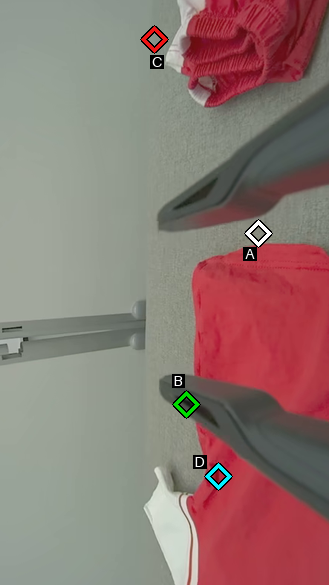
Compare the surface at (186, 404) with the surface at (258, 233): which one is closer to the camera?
the surface at (186, 404)
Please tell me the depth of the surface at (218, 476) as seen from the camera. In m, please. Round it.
0.32 meters or so.
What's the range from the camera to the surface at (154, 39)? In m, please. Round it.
It's roughly 0.43 meters from the lens.
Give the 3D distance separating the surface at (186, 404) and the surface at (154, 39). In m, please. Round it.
They're about 0.46 meters apart.
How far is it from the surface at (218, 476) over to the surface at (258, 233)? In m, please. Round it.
Estimated: 0.21 meters.
